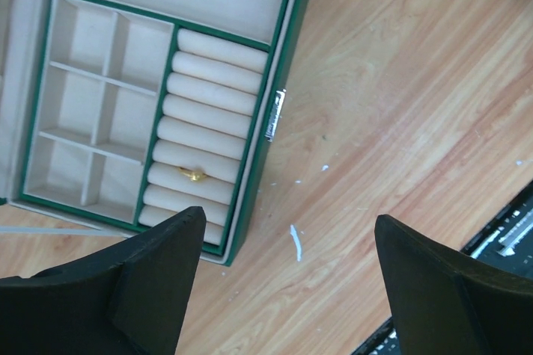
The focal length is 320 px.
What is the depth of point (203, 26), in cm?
21.4
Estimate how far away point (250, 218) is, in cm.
28.7
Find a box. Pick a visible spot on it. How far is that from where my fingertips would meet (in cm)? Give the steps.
Where the fingertips would meet: at (289, 219), depth: about 14.9 cm
Box: at (83, 157), depth: about 24.6 cm
Forward = object depth - fingertip depth = 24.6 - 14.9 = 9.7 cm
Right of the fingertips: about -15.9 cm
Down from the fingertips: about -3.5 cm
Total distance = sqrt(forward^2 + right^2 + down^2) = sqrt(9.7^2 + (-15.9)^2 + (-3.5)^2) = 19.0 cm
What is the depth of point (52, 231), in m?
0.30
